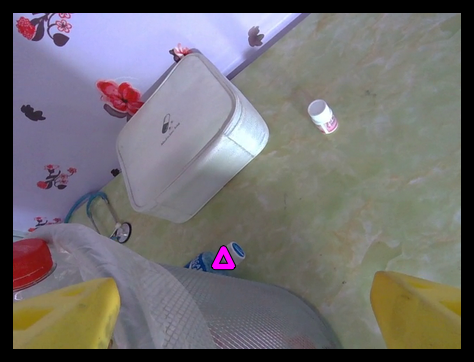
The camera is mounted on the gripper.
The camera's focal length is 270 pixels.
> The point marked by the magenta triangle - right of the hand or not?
no
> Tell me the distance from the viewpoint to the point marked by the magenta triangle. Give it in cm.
38.1
